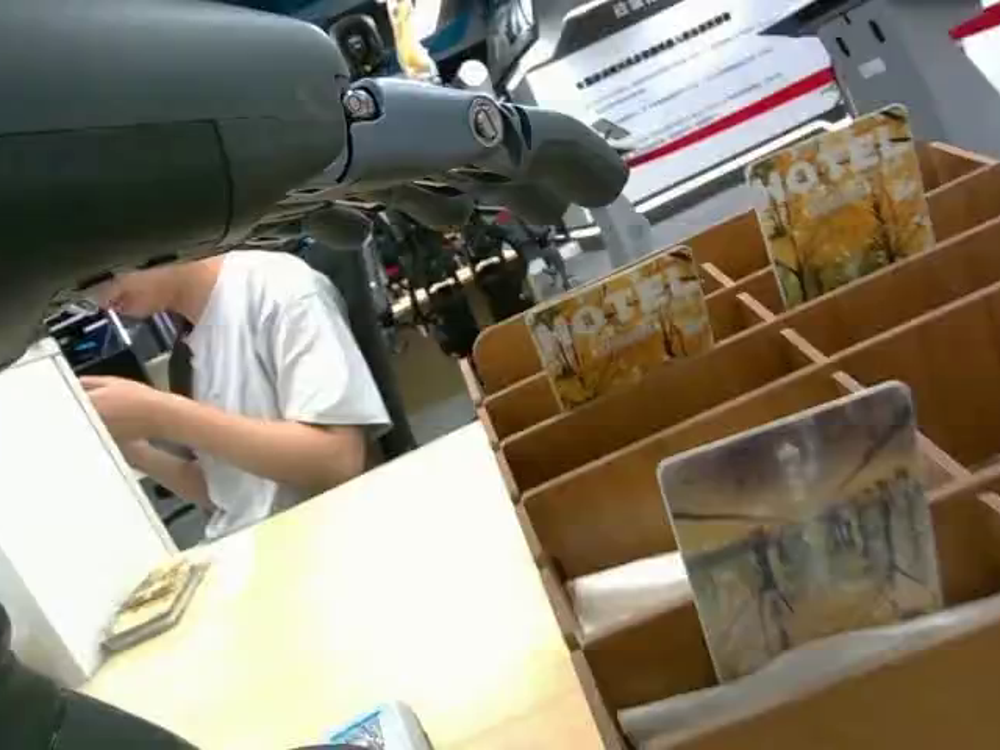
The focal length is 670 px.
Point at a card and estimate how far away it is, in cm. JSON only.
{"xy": [797, 503], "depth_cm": 13.3}
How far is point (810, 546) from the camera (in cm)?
13.6
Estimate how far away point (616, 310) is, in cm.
19.4
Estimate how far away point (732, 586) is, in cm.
13.8
